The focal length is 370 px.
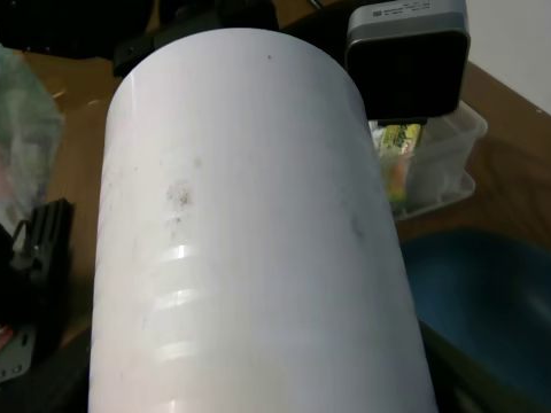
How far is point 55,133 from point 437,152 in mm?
920

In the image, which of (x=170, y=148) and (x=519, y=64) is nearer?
(x=170, y=148)

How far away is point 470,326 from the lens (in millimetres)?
374

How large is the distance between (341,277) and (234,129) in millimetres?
36

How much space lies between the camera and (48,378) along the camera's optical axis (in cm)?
6.6

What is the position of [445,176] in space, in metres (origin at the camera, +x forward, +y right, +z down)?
(0.471, 0.207, -0.037)

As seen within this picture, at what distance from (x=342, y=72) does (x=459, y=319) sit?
1.166ft

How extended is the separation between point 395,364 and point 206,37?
0.262 feet

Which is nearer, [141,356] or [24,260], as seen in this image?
[141,356]

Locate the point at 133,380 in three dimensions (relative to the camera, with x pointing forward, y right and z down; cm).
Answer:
(6.1, -2.4, 2.9)

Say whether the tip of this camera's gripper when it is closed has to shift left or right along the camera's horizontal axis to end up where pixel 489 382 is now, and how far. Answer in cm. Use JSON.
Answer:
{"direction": "right", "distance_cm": 4.5}

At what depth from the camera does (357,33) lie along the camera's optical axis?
14.6cm

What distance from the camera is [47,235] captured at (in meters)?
0.555

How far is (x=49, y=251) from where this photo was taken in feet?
1.728

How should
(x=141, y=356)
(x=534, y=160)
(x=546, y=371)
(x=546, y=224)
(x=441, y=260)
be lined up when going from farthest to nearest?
(x=534, y=160) → (x=546, y=224) → (x=441, y=260) → (x=546, y=371) → (x=141, y=356)

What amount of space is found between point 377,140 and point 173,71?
0.464 m

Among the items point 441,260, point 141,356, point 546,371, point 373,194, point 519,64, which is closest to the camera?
point 141,356

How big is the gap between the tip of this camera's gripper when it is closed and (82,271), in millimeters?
518

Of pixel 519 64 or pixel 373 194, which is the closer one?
pixel 373 194

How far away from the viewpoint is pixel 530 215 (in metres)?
0.452

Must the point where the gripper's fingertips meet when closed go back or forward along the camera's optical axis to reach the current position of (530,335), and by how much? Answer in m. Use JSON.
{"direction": "forward", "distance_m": 0.262}

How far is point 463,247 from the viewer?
0.392 meters

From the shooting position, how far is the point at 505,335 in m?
0.362

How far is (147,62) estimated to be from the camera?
9.0 cm

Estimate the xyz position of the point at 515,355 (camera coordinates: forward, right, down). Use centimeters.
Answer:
(35.0, 21.5, 13.4)

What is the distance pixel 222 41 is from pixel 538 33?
0.596 m

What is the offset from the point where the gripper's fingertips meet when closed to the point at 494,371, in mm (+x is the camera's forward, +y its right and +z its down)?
(250, 201, 112)
